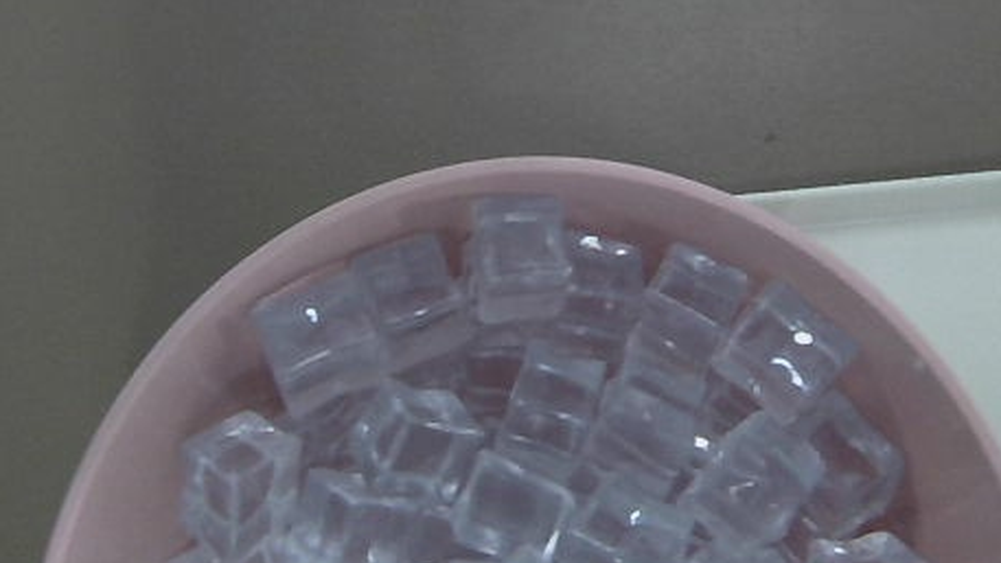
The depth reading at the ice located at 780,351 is 9.1 inches.
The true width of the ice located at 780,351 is 0.9 inches.
